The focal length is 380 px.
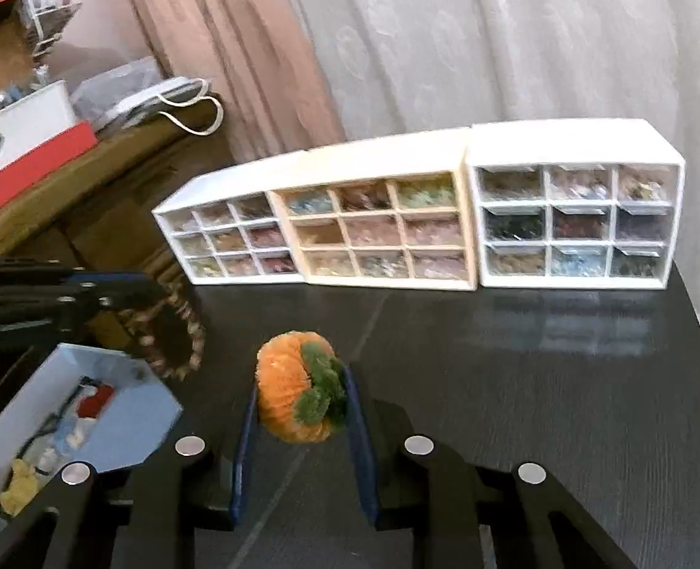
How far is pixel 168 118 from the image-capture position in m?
0.520

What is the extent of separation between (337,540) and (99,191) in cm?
54.3

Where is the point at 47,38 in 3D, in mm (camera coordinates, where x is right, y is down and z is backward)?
(-538, -462, -416)

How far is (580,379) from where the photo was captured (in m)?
0.221

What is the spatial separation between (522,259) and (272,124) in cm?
64.2

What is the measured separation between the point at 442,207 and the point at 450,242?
34 mm

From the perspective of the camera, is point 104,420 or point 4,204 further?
point 4,204

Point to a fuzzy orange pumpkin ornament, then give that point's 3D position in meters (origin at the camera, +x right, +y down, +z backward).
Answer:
(298, 396), at (-0.015, 0.032, -0.106)

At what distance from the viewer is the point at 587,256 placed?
27.2 cm

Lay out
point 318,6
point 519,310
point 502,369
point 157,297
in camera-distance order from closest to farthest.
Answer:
point 157,297 → point 502,369 → point 519,310 → point 318,6

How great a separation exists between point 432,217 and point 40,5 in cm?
74.6

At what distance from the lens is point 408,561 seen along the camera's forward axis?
6.46 inches

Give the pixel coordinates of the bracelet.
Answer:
(172,334)

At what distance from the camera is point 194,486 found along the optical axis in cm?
6.6

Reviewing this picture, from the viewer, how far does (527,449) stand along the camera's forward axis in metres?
0.198

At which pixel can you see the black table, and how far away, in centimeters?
[578, 405], 20.7 centimeters

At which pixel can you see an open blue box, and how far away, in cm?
(141, 405), 25.3 cm

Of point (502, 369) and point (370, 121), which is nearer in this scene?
point (502, 369)

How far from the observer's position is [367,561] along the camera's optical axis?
0.170m

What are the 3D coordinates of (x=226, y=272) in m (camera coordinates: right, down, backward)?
(-0.153, -0.015, -0.454)

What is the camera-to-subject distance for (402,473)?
0.075 meters
